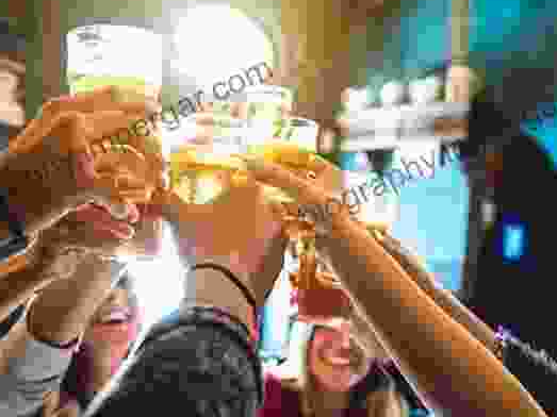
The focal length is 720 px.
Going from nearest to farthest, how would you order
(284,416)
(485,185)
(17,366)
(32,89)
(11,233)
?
(11,233)
(17,366)
(284,416)
(32,89)
(485,185)

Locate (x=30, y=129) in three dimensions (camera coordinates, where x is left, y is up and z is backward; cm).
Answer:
(36, 12, -105)

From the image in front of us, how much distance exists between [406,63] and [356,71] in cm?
49

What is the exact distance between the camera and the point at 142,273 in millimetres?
2834

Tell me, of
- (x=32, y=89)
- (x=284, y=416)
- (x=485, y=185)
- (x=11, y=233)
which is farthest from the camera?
(x=485, y=185)

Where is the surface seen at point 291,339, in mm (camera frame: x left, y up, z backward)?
(-48, -496, -2716)

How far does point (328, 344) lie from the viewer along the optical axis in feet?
8.33

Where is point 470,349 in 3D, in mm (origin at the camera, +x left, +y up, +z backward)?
(-232, -171, -870)

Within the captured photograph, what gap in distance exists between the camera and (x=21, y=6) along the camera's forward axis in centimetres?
516

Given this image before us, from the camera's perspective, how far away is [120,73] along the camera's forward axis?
1.38 meters

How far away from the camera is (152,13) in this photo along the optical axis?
5481 millimetres

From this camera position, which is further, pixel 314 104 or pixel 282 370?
pixel 314 104

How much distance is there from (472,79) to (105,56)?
501cm

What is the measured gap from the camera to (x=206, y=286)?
79 cm

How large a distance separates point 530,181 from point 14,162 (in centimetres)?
591

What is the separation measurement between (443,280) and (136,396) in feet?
19.1

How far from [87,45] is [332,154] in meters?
5.69

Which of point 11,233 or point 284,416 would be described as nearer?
point 11,233

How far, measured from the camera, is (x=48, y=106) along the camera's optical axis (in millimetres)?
1094

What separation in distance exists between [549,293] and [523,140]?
52.5 inches

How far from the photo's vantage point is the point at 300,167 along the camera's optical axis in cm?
157

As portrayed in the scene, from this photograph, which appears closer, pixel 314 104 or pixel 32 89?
pixel 32 89

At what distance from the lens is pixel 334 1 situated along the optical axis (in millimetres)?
6679
